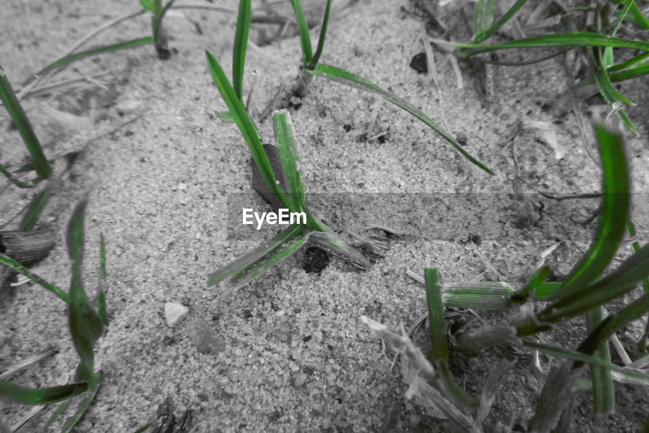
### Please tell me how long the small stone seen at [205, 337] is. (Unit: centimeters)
The longest side of the small stone seen at [205, 337] is approximately 1.1 centimeters.

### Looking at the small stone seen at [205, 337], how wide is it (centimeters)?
Edge to edge, the small stone seen at [205, 337] spans 0.7 centimeters.

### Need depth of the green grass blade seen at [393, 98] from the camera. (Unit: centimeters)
The camera is separated from the green grass blade seen at [393, 98] by 13.3 centimeters.

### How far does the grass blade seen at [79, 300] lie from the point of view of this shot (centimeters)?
From the viewpoint of this photo, the grass blade seen at [79, 300] is 9.6 centimeters away.

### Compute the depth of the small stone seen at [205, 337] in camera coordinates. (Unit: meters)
The z-distance from the camera to the small stone seen at [205, 337] is 0.117 meters.

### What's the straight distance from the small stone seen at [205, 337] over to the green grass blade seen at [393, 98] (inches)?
The Euclidean distance from the small stone seen at [205, 337] to the green grass blade seen at [393, 98] measures 3.3 inches.

